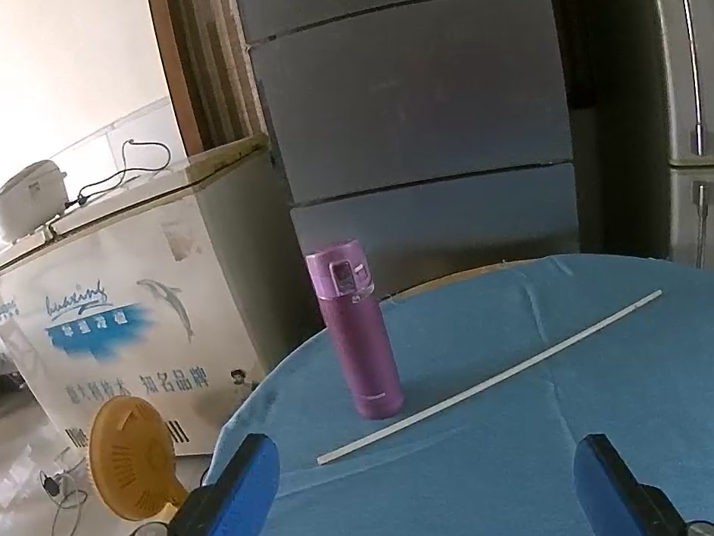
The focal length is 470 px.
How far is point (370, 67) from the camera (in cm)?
74.9
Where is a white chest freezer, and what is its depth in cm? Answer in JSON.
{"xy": [169, 291], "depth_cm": 105.0}
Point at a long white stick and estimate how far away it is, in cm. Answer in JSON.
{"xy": [409, 421], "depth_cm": 55.8}
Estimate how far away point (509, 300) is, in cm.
75.8
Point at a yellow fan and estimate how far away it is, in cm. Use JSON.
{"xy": [131, 459], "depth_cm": 96.4}
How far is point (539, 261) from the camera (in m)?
0.86
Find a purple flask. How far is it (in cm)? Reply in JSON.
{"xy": [341, 277], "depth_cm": 47.4}
